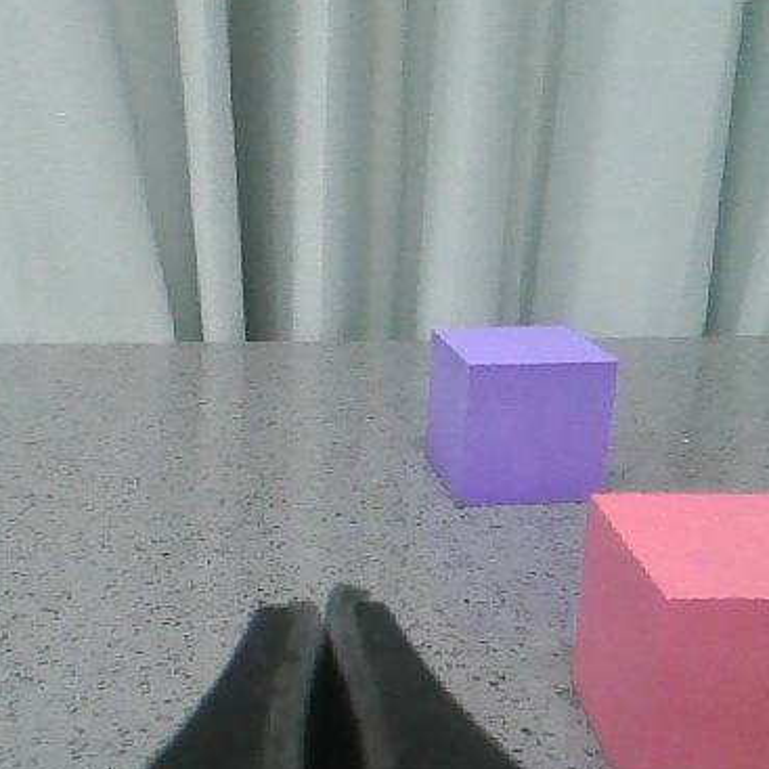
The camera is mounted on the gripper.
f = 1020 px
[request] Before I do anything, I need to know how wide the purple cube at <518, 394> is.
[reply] 0.080 meters.
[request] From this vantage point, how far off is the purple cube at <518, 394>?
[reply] 0.399 meters.
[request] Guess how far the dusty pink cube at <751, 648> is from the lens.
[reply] 0.227 meters.
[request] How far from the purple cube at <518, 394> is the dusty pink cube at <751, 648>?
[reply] 0.184 meters.
